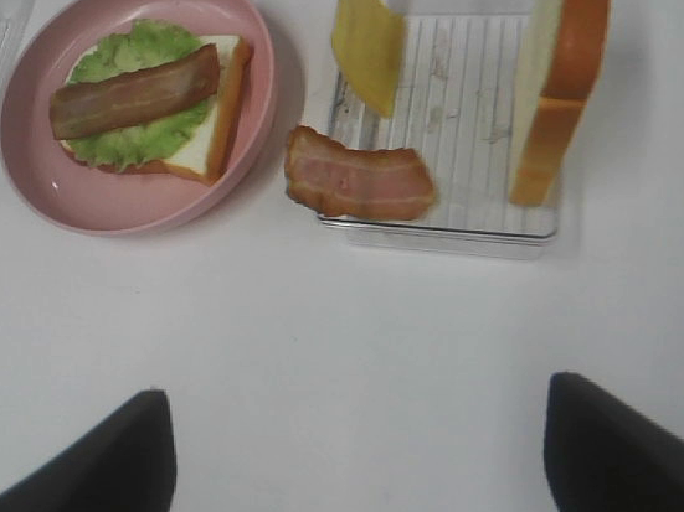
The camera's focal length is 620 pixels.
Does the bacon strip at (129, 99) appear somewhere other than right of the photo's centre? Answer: Yes
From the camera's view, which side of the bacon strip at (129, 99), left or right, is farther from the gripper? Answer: Left
